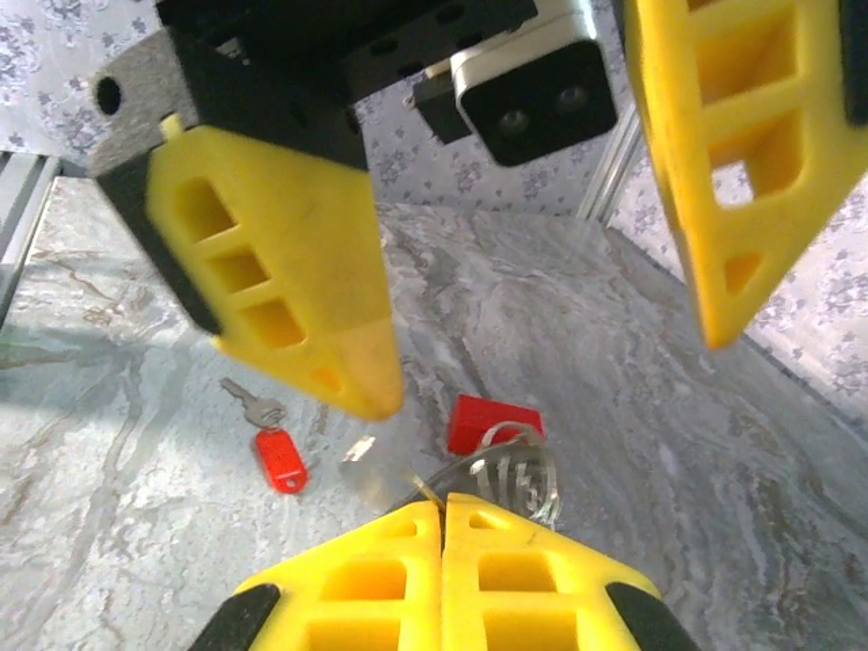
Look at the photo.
Would a gripper moving from the red block @ <475, 414> to the small red key @ <278, 455> need to go leftward in the frame?
yes
An instruction says 'move ___ from the red block @ <475, 414> to reach the small red key @ <278, 455>' in the camera's view. Which word would make it wrong, right or left?
right
